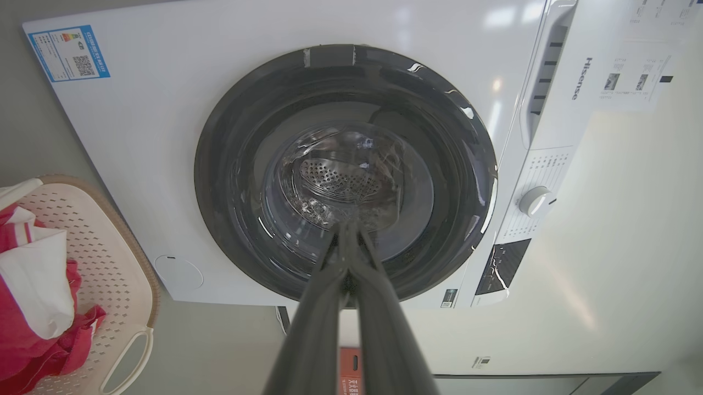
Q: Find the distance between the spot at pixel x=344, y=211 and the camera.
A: Roughly 51.3 centimeters.
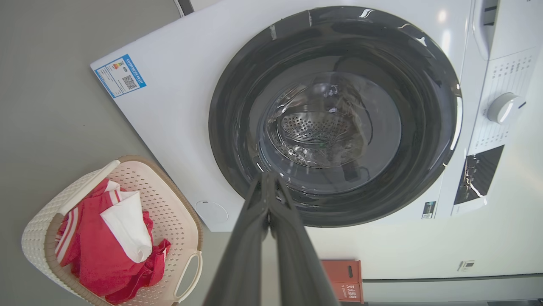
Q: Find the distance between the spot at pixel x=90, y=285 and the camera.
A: Roughly 32.2 centimeters.
